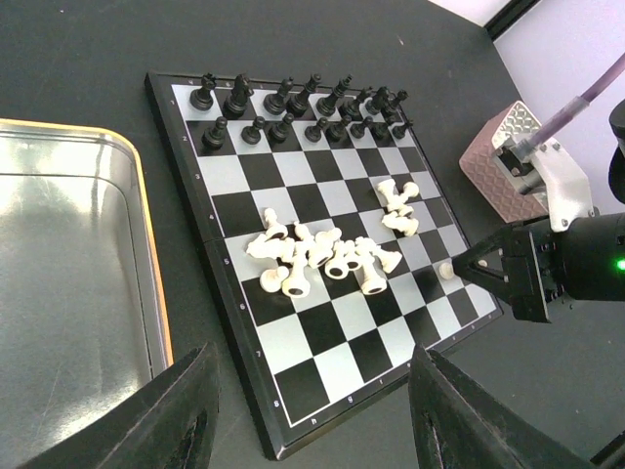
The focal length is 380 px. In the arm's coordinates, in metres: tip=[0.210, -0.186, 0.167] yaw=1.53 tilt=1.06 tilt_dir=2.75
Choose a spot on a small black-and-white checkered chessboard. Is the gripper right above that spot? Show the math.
Small black-and-white checkered chessboard: pixel (326, 351)
Where the gripper would land: (170, 412)
Gap right in the picture ≈ 0.095 m
Gap up in the picture ≈ 0.044 m
Picture right, in the arm's axes = (cos(yaw), sin(yaw)) = (cos(1.53), sin(1.53)) = (0.041, 0.999)
Picture up, in the arm's axes = (-sin(yaw), cos(yaw)) = (-0.999, 0.041)
Move = gap right × picture right + gap up × picture up = 0.095 × (0.041, 0.999) + 0.044 × (-0.999, 0.041) = (-0.040, 0.097) m
Target = tip + move = (0.210, -0.186) + (-0.040, 0.097) = (0.170, -0.089) m
Distance to move = √((-0.040)² + 0.097²) = 0.105 m
Lined up (within 0.02 m)? 0.105 ≥ 0.02, so no
